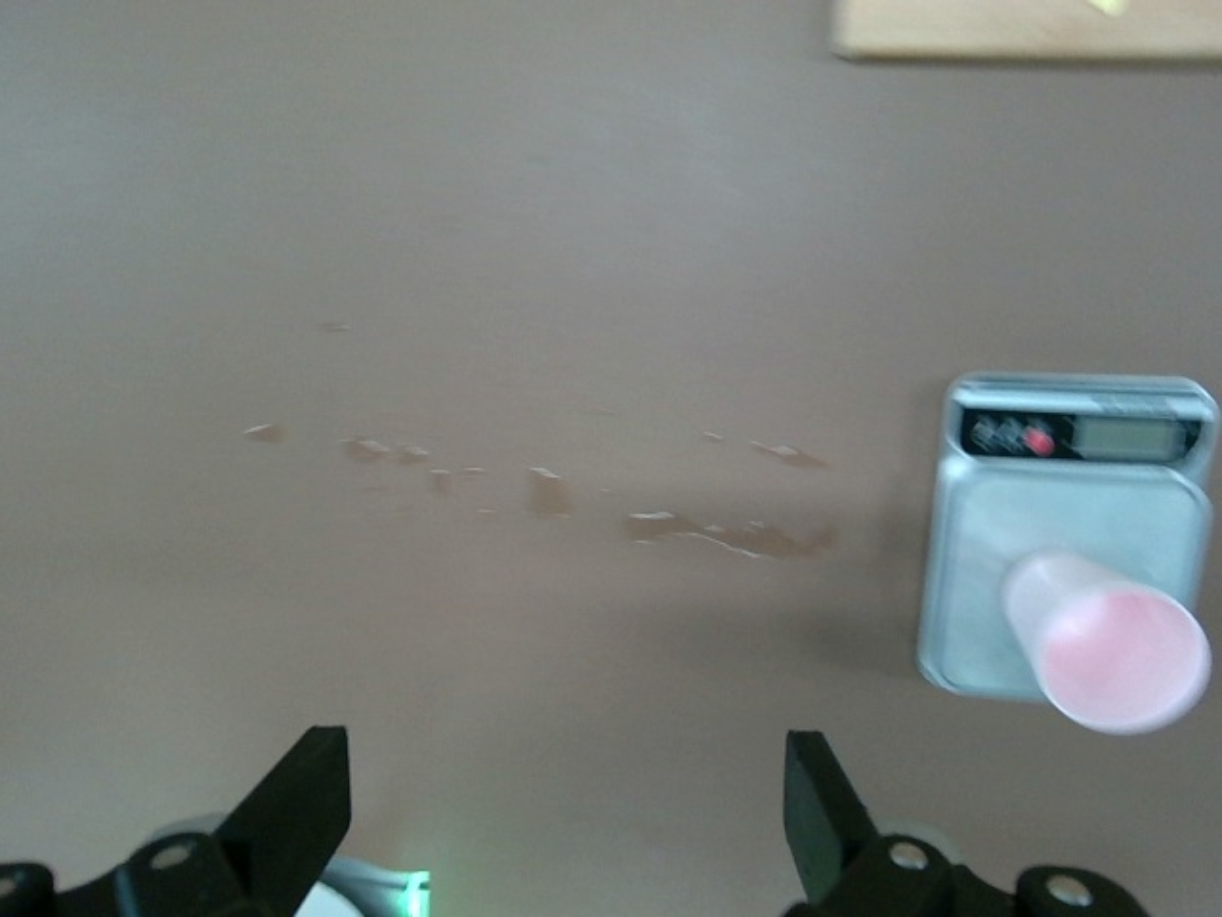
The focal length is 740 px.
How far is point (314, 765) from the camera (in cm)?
13.3
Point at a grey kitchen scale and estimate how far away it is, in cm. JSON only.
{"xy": [1089, 467], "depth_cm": 43.1}
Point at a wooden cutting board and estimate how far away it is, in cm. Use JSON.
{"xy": [936, 29], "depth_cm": 41.1}
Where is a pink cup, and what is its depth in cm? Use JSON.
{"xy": [1117, 654], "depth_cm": 35.0}
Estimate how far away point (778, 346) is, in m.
0.467
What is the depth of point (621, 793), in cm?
54.9
